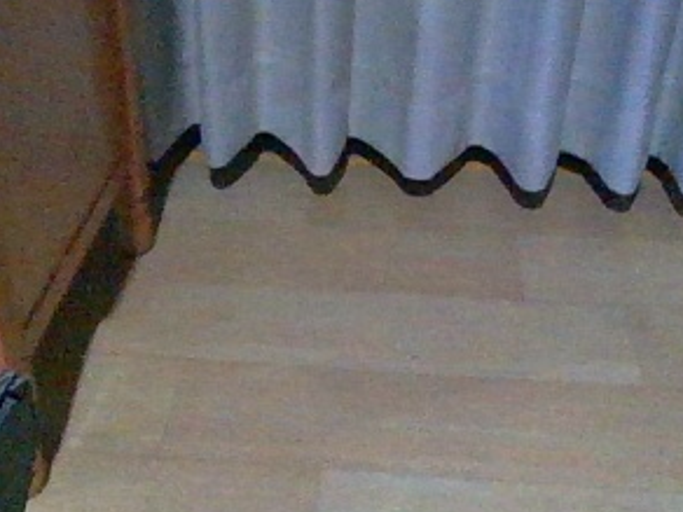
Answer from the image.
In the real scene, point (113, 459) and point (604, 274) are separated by 56.5 cm, point to point.
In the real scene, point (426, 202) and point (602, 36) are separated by 28.6 cm, point to point.
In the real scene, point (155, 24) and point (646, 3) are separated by 54.1 cm, point to point.
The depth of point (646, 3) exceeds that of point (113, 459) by 17.6 cm.
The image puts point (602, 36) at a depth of 104.6 cm.
